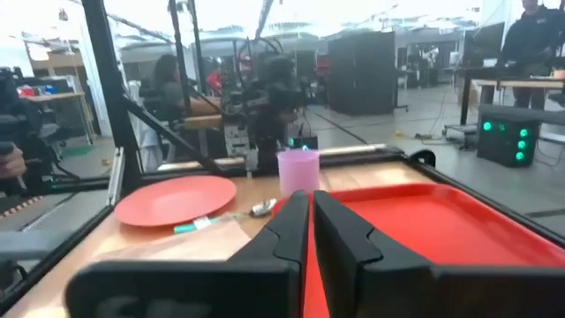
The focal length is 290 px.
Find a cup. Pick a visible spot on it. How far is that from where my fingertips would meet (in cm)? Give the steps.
Where the fingertips would meet: pixel (309, 207), depth ~ 10.9 cm
Cup: pixel (298, 162), depth ~ 56.4 cm
Ahead = object depth - fingertip depth = 56.4 - 10.9 = 45.5 cm
Right of the fingertips ~ 2.2 cm
Down from the fingertips ~ -1.1 cm
Straight-line distance = sqrt(ahead**2 + right**2 + down**2) = sqrt(45.5**2 + 2.2**2 + (-1.1)**2) = 45.6 cm
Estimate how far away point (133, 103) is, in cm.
71.5
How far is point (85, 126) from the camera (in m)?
4.444
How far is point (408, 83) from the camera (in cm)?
506.5
